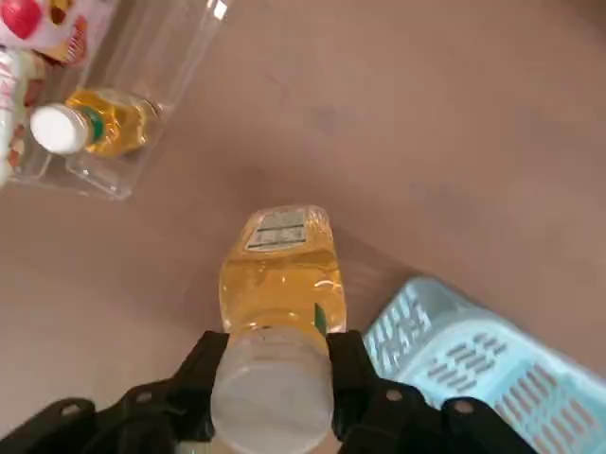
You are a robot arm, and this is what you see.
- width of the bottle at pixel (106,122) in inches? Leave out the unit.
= 2.7
